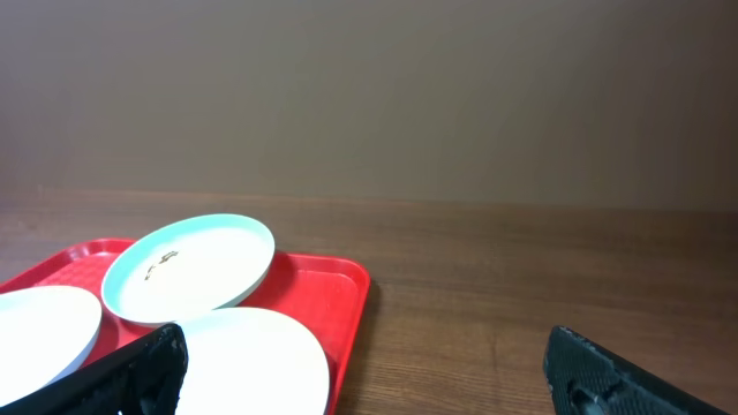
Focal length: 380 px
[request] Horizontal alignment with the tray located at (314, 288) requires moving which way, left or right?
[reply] left
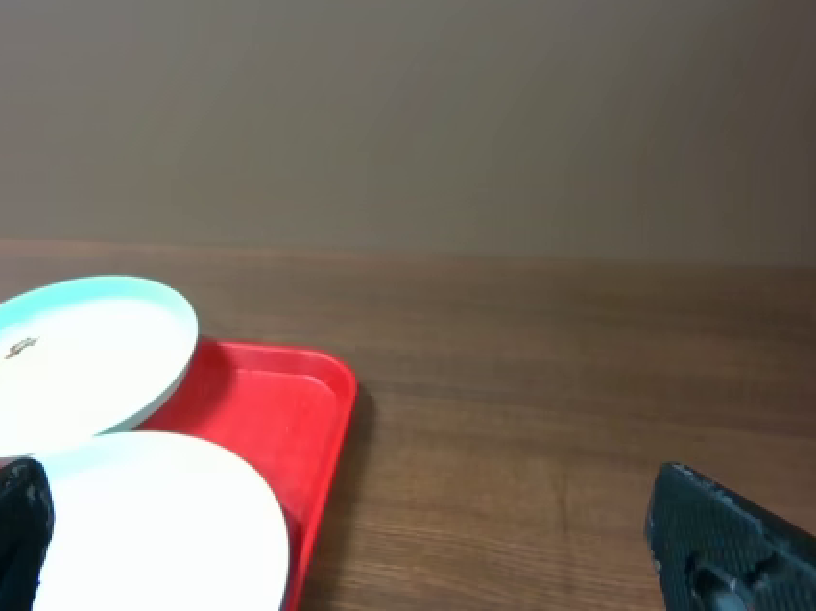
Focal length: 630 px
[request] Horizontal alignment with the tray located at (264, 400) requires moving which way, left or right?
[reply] left
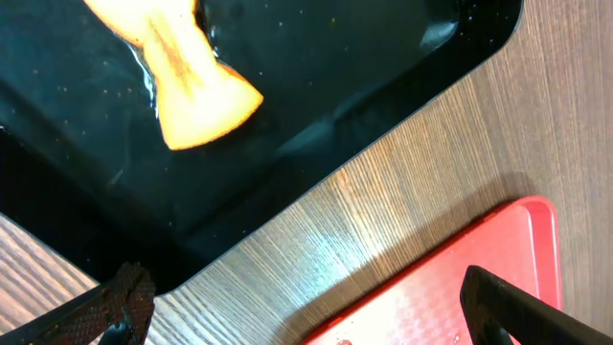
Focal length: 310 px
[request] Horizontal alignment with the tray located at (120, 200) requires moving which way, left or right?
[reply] left
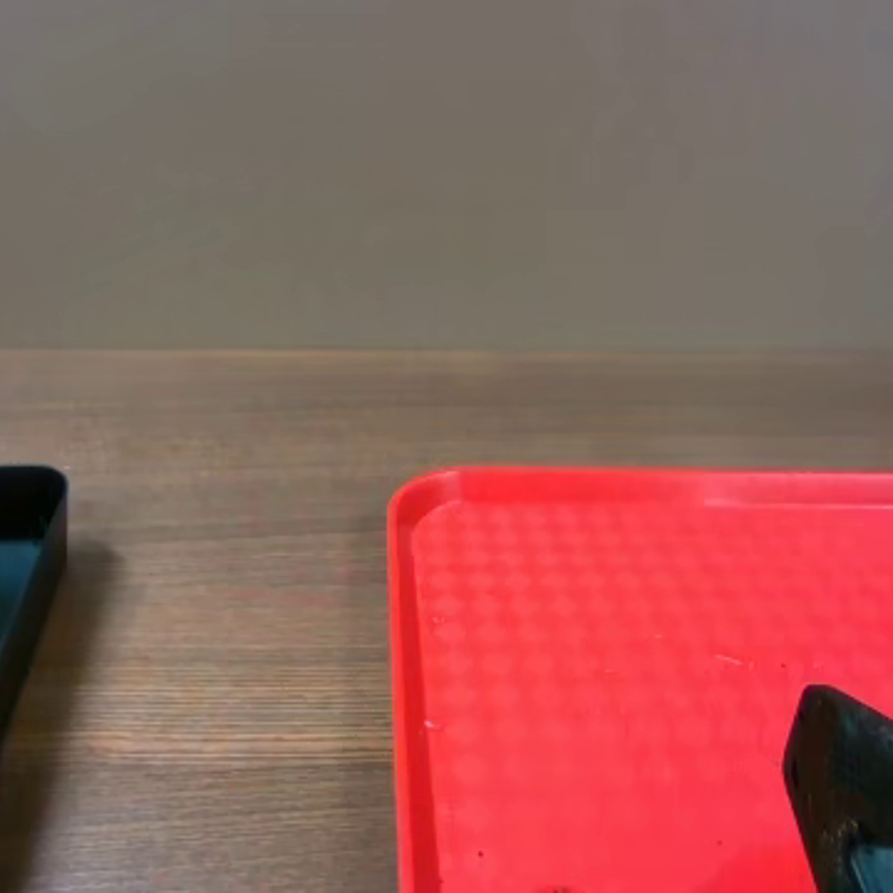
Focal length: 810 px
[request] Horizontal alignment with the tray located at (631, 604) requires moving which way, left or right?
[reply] right
